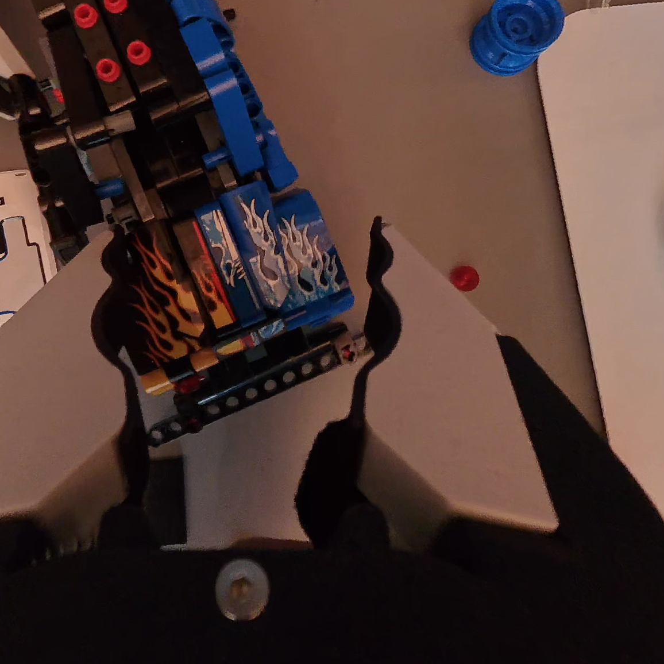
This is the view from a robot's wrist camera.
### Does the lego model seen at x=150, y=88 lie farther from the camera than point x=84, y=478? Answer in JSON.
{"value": true}

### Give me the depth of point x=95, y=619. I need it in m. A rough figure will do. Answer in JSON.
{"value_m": 0.05}

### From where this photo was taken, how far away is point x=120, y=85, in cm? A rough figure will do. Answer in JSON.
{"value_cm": 10}

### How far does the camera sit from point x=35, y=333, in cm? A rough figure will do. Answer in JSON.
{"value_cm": 8}

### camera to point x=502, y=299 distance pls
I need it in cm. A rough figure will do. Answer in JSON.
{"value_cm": 22}

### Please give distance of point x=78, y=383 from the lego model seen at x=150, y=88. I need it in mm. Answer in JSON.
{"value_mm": 74}

